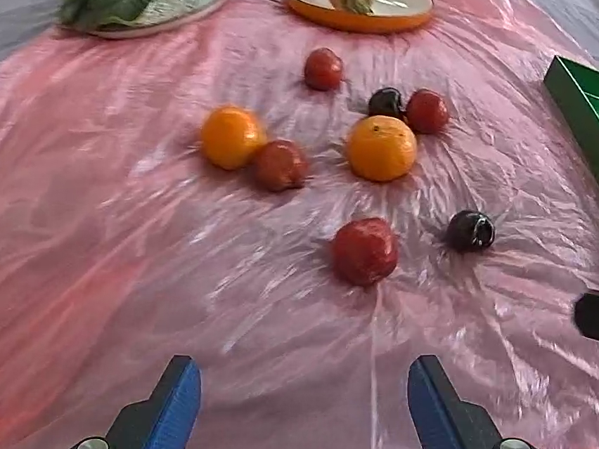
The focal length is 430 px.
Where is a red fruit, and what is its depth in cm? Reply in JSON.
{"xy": [366, 252], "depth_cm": 21.6}
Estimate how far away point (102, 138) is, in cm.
26.2
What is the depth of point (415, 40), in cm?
38.5
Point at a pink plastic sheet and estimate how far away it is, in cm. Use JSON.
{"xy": [77, 246], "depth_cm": 21.7}
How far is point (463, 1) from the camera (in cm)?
45.7
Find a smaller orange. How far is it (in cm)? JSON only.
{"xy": [233, 135], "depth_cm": 25.6}
